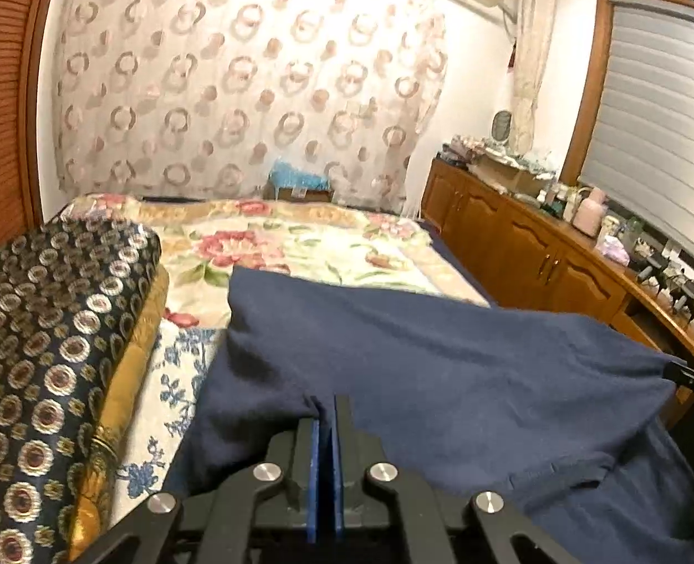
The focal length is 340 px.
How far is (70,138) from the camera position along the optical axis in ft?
4.274

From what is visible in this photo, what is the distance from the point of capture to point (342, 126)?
1848 mm

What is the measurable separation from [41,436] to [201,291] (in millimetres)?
702

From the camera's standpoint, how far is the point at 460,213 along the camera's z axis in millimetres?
1917

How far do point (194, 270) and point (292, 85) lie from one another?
135.2cm

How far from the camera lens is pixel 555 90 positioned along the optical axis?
5.089 ft

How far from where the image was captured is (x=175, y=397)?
196mm

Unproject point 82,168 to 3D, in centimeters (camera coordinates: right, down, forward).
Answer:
(-145.4, -69.4, 141.9)

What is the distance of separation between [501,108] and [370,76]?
0.962 m

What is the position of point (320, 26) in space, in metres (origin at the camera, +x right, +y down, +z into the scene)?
(-0.117, -1.417, 1.494)

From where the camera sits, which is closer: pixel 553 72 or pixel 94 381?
pixel 94 381

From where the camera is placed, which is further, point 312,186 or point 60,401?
point 312,186

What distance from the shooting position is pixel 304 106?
1.735 meters

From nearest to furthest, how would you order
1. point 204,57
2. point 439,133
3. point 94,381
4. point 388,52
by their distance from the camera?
1. point 94,381
2. point 204,57
3. point 388,52
4. point 439,133

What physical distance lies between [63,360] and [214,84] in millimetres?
1854

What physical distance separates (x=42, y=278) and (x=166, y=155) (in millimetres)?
1777

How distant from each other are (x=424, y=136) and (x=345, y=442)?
7.380 feet

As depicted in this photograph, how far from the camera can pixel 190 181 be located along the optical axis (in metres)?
1.723

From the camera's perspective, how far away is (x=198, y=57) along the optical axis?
1386 mm

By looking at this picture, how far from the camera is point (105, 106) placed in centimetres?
130.8

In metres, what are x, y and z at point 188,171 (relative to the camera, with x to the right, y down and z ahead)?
(-0.863, -0.635, 1.690)

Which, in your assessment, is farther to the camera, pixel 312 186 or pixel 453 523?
pixel 312 186

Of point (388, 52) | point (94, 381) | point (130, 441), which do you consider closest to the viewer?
point (94, 381)
